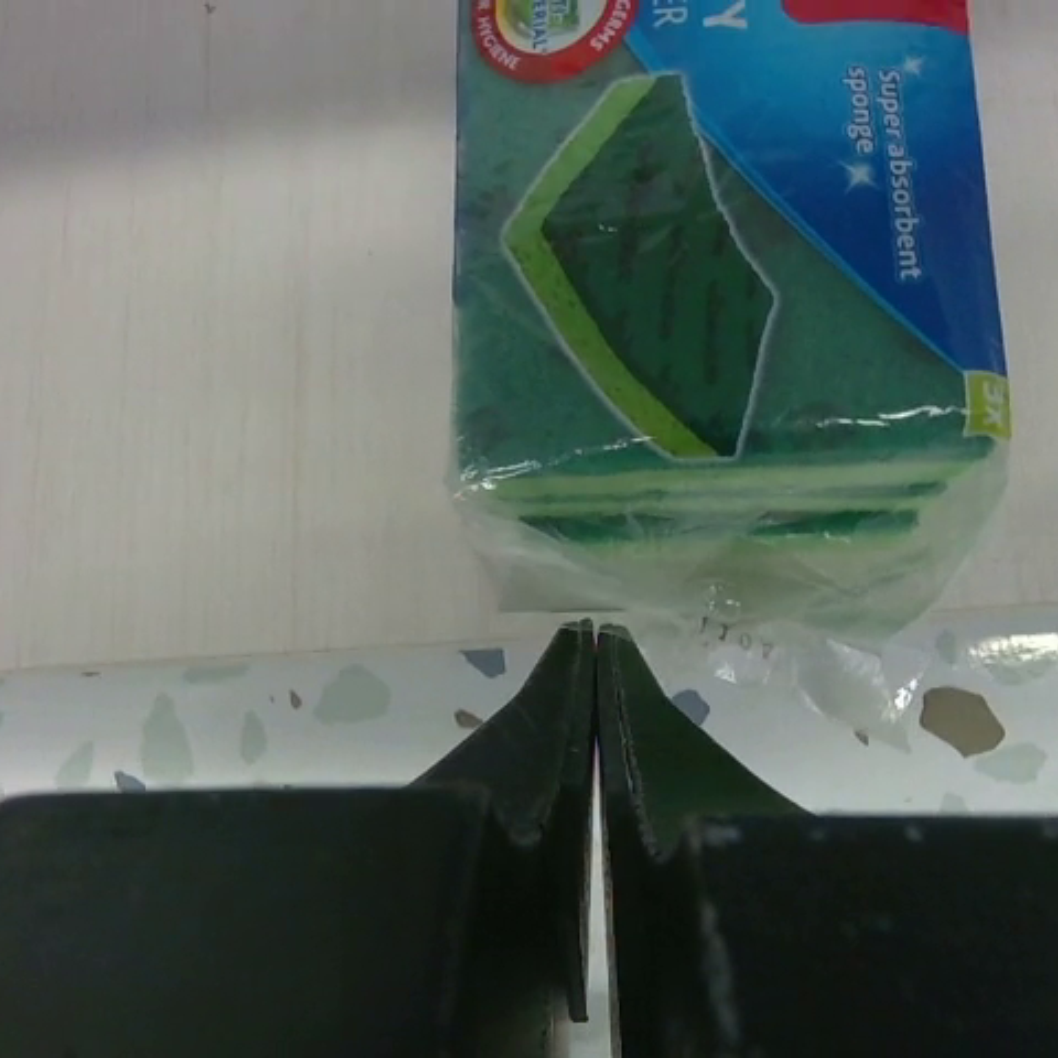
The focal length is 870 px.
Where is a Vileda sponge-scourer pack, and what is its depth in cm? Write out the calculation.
Position in the image: (730, 369)
Edges: (457, 315), (997, 315)
Apparent size = 997 - 457 = 540 px
True size ~ 6.9 cm
Depth = focal length * true size / apparent size = 870 * 6.9 / 540 = 11.1 cm
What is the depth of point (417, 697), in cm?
23.8
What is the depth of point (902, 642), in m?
0.226
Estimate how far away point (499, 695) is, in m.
0.236
